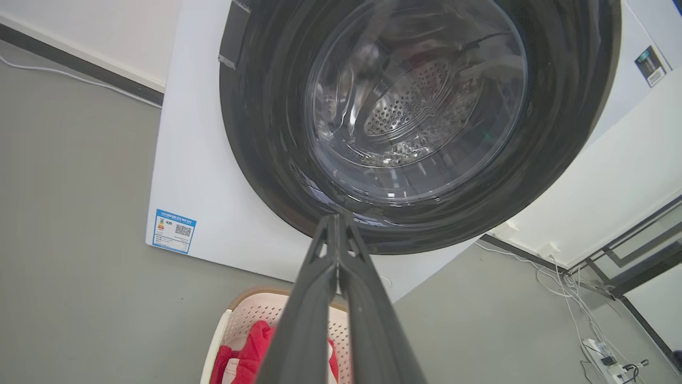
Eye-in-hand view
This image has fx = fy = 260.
Prompt: Guess how far the spot at (433, 44) is from the lens. Use mm.
Response: The depth is 324 millimetres.

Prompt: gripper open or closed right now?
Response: The gripper looks closed, with its fingers meeting at the tips.

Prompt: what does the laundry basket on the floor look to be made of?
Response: It looks like it's made of plastic.

Prompt: More than 300 millimetres between the camera and the spot at (245, 268)? True or false?
Response: True

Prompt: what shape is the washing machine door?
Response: The washing machine door is round.

